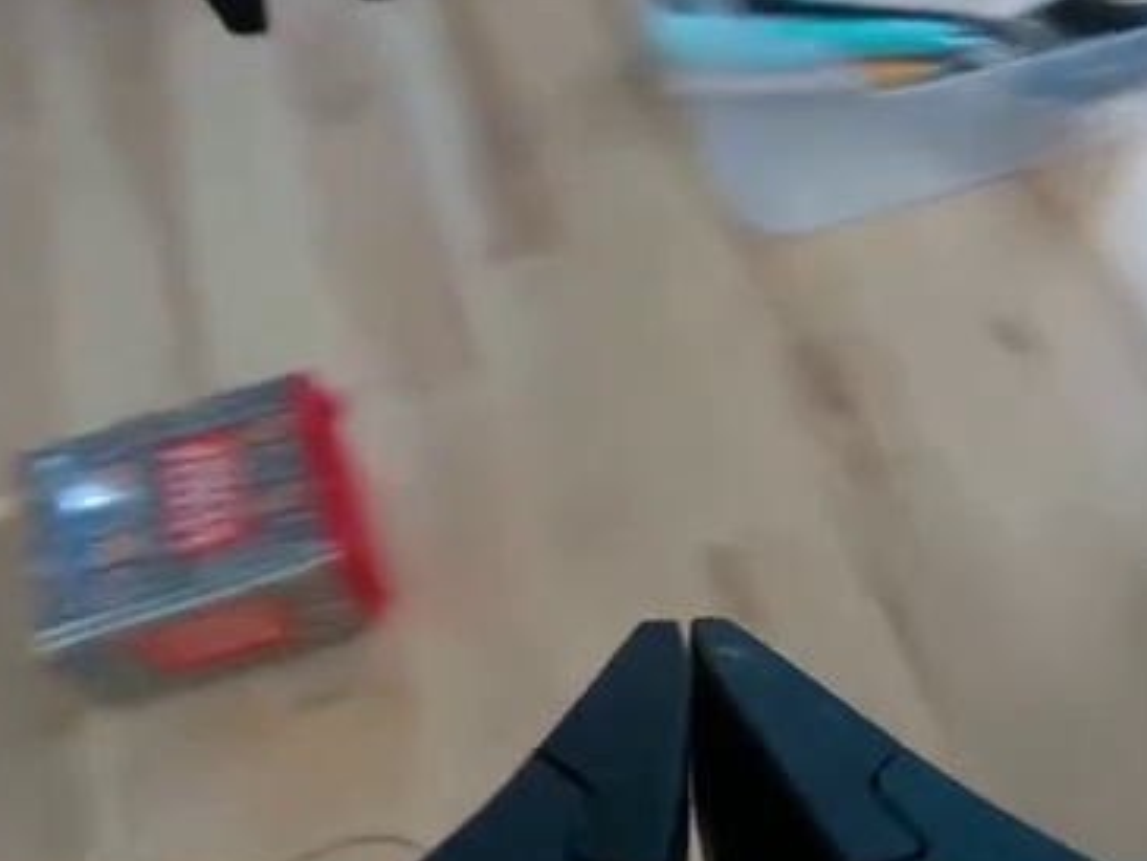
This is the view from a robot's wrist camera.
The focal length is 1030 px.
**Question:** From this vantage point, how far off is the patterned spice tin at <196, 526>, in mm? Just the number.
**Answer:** 259

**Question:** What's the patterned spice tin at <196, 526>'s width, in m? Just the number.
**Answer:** 0.080

